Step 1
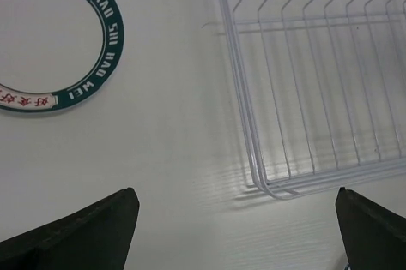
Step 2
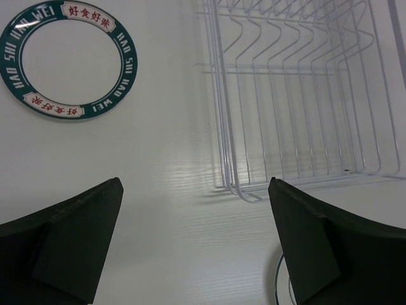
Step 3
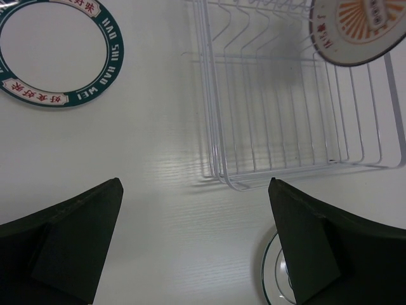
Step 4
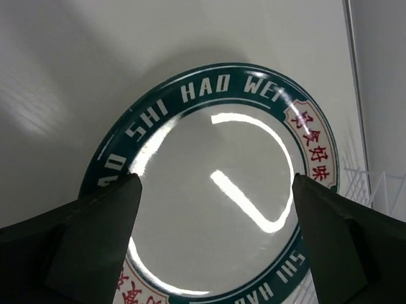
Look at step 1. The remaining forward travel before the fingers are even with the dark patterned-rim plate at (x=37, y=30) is 26 centimeters.
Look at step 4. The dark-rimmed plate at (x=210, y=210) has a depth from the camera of 20 centimeters.
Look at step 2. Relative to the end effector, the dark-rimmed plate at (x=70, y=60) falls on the left.
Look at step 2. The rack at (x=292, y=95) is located 36 centimeters from the end effector's fingertips.
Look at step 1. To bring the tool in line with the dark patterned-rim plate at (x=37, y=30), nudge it left.
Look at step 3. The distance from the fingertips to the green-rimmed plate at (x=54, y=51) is 32 centimeters.
